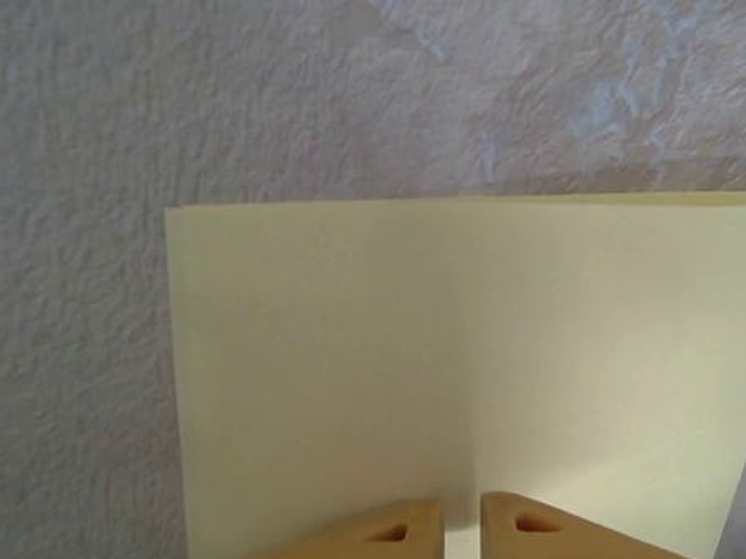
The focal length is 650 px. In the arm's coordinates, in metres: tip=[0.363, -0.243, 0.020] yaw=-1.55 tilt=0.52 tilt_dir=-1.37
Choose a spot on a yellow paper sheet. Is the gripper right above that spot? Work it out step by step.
Yellow paper sheet: pixel (574, 356)
Spot straight below the gripper: (455, 519)
Error right in the image ≈ 0.018 m
Error up in the image ≈ 0.023 m
Image right, in the arm's axes = (cos(yaw), sin(yaw)) = (cos(-1.55), sin(-1.55)) = (0.021, -1.000)
Image up, in the arm's axes = (-sin(yaw), cos(yaw)) = (1.000, 0.021)
Move = error right × image right + error up × image up = 0.018 × (0.021, -1.000) + 0.023 × (1.000, 0.021) = (0.023, -0.018) m
New position = tip + move = (0.363, -0.243) + (0.023, -0.018) = (0.386, -0.261) m
Length of the move = √(0.023² + (-0.018)²) = 0.029 m
Lined up (within 0.02 m)? 0.029 ≥ 0.02, so no
